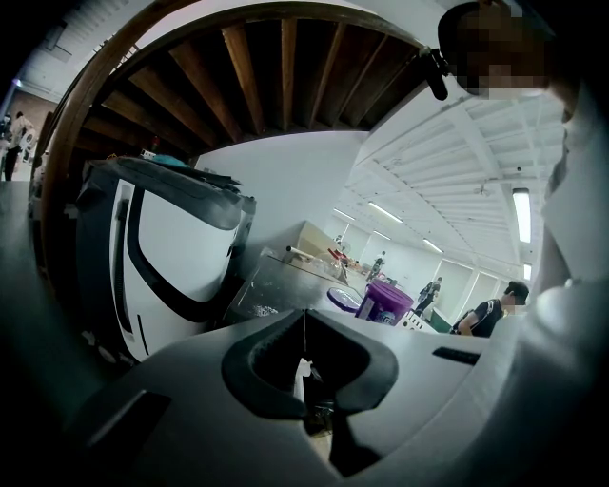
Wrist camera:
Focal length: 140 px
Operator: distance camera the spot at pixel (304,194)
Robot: roughly 1.61 m
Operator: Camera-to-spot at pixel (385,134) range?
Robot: roughly 1.26 m
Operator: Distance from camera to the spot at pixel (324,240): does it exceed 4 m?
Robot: no
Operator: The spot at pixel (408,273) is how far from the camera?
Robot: roughly 4.27 m
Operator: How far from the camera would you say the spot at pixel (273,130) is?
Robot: roughly 1.36 m
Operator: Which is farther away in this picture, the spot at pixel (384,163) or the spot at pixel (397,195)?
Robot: the spot at pixel (397,195)
